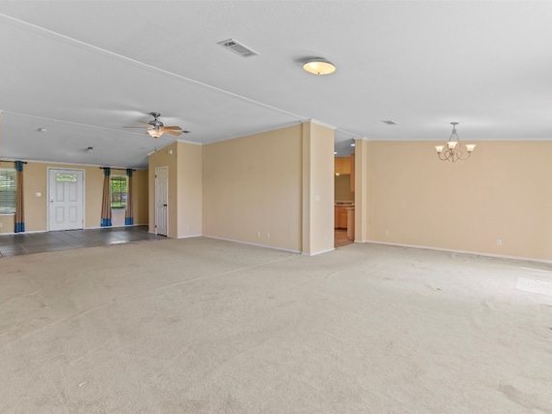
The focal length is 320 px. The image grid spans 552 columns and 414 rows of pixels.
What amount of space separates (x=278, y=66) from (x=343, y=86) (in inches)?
41.8

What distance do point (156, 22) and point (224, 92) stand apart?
1.91m

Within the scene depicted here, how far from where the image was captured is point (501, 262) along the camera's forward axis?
6068 mm

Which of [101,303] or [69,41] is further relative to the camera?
[101,303]

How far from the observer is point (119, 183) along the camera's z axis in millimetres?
12148

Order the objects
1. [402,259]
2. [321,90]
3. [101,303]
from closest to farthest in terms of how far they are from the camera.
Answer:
1. [101,303]
2. [321,90]
3. [402,259]

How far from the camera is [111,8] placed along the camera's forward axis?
247cm

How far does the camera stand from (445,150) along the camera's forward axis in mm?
7177

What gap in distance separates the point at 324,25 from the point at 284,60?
2.55 ft

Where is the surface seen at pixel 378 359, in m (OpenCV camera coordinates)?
(0.80, 1.18, 2.46)

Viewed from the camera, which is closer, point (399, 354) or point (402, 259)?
point (399, 354)

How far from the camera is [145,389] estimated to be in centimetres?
206

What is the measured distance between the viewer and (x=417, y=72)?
3511mm

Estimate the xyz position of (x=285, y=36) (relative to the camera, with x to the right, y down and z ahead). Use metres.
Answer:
(0.09, -1.51, 2.82)

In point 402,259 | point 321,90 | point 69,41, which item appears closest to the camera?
point 69,41

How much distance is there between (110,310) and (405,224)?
6.57m

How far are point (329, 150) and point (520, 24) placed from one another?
4.53 meters

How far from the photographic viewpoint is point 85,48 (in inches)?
127

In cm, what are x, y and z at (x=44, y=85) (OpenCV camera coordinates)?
(-317, -166, 437)

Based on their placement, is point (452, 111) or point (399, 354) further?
point (452, 111)

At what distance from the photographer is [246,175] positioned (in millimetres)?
7865

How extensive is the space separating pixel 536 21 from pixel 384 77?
150 centimetres

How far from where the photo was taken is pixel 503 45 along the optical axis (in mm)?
2785
